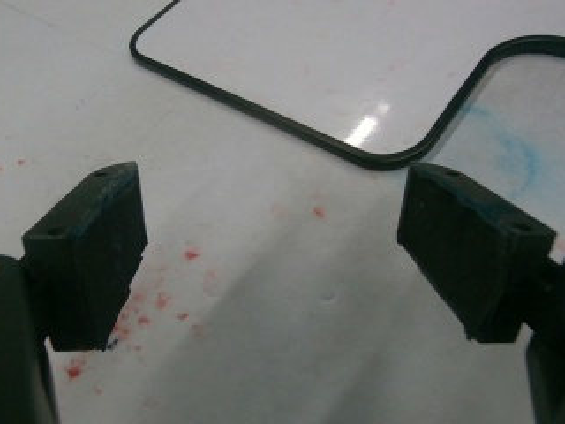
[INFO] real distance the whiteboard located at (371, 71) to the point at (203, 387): 13.3 cm
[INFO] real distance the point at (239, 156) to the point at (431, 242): 8.2 cm
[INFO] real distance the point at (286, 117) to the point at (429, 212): 7.8 cm
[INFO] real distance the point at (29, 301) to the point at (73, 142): 12.6 cm
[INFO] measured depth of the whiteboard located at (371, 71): 16.0 cm
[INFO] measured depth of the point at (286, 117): 15.3 cm
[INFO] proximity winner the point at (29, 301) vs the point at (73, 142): the point at (29, 301)
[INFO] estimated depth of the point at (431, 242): 9.4 cm
